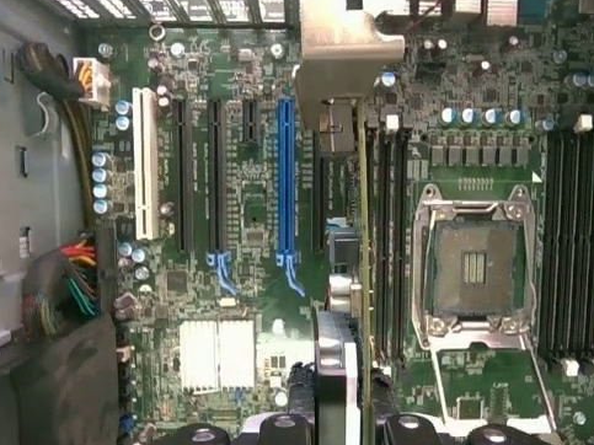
**How wide should I open the fingers to get around the CPU socket?
A: 34.5 cm B: 7.5 cm C: 20.7 cm D: 12.4 cm**
B

**how far away is the CPU socket from the camera in this shot
A: 16.4 cm B: 29.8 cm**
B

